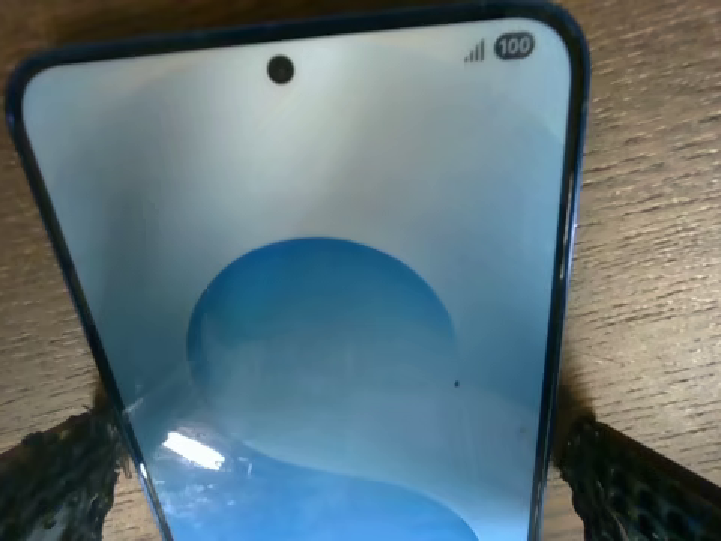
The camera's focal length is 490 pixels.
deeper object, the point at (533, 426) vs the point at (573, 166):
point at (533, 426)
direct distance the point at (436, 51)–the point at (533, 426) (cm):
6.8
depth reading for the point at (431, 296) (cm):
7.9
